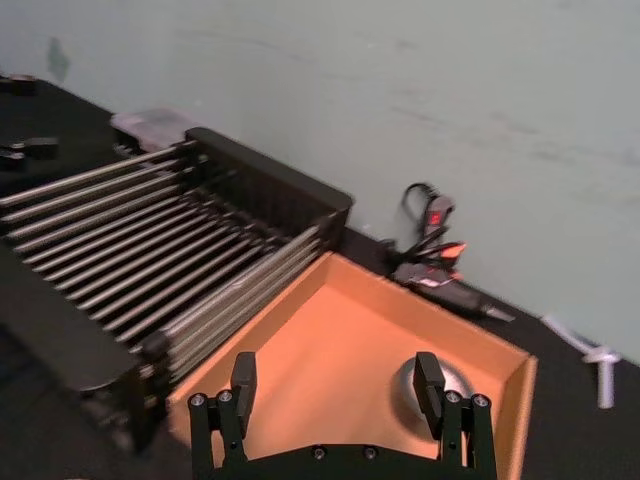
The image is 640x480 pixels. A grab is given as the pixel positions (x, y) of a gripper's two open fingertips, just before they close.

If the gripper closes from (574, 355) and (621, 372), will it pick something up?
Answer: Yes

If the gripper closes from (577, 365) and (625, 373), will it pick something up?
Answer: Yes

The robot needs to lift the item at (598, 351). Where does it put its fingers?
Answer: [[579, 362], [621, 369]]

